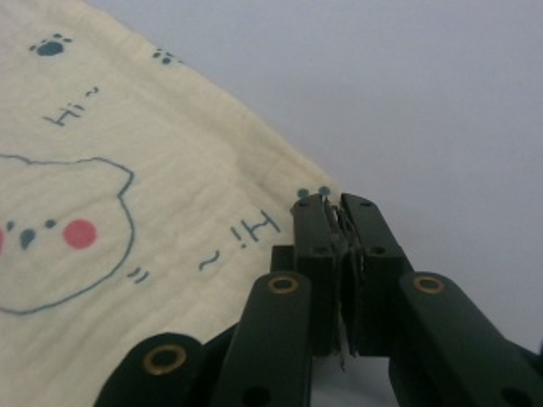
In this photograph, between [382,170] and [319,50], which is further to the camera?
[319,50]

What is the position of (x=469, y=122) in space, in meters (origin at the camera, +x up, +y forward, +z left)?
(0.029, 0.128, -0.072)

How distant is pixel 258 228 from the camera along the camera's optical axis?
9.9 centimetres

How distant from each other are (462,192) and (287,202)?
0.059 m

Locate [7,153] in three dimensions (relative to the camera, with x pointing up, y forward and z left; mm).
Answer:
(16, 124, 84)

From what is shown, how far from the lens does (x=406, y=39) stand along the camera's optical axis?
0.151m

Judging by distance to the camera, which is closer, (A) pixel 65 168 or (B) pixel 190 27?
(A) pixel 65 168

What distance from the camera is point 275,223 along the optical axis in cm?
10.0

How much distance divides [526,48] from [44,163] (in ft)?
0.596

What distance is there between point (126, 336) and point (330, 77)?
0.116m

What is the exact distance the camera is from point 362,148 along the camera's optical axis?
0.422 feet

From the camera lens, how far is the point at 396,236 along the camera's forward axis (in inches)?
4.41

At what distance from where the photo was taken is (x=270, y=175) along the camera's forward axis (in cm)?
11.1

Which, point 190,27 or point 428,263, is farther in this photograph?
point 190,27

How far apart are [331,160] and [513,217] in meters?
0.061

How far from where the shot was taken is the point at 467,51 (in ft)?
0.471

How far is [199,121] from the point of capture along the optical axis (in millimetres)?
131

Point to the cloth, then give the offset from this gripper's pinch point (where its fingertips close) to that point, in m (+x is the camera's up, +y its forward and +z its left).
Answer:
(111, 153), offset (0.024, 0.009, 0.068)
